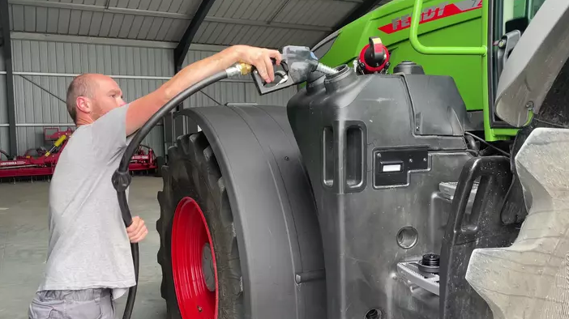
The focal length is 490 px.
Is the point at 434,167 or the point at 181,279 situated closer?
the point at 434,167

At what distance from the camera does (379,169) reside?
5.04 feet

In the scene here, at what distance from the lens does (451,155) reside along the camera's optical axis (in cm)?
164

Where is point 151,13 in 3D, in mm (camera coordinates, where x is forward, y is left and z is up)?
(13116, 3542, 3887)

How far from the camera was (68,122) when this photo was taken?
14.1 meters

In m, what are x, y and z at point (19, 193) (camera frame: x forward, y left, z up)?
(10.24, 5.48, -0.71)

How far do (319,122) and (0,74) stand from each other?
14.1 meters

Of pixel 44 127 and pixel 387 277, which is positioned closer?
pixel 387 277

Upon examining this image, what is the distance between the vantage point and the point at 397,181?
5.13 ft

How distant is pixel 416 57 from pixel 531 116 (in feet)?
5.52

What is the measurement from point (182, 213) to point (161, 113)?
965mm

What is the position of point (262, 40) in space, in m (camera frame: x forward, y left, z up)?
(15.10, 0.68, 3.66)

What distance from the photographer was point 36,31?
13.4 metres

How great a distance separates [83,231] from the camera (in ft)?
6.49

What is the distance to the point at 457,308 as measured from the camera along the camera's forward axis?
1.24 metres

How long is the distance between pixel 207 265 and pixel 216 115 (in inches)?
31.6

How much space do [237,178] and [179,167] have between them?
24.5 inches

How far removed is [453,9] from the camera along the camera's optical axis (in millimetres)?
2434

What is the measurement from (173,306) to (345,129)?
69.2 inches

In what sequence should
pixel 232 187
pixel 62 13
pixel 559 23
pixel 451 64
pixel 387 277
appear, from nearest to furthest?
pixel 559 23
pixel 387 277
pixel 232 187
pixel 451 64
pixel 62 13

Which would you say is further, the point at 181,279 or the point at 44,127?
the point at 44,127

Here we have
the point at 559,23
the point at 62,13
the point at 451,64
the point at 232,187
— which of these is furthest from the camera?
the point at 62,13

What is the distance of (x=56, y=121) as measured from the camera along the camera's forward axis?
45.8ft
